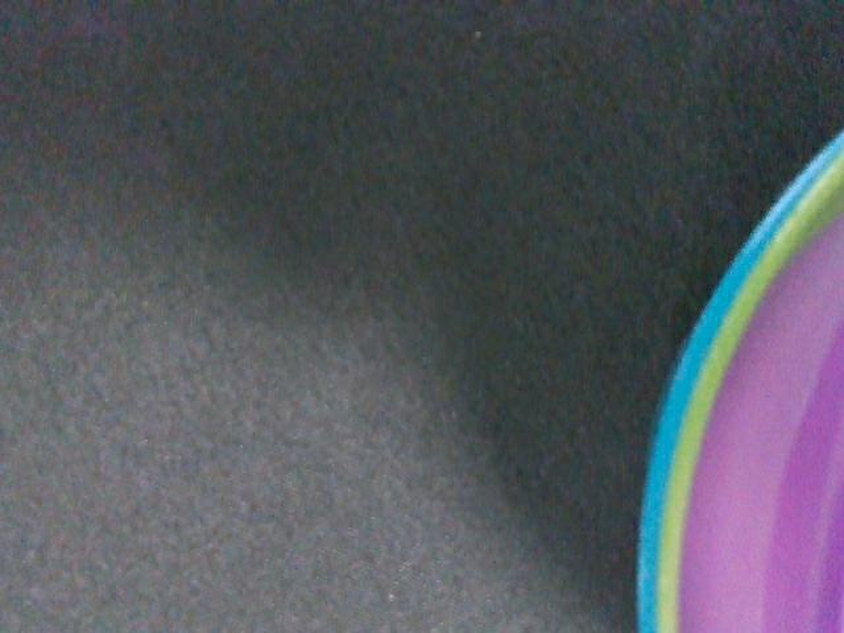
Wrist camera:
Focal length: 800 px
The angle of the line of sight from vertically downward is 2°.
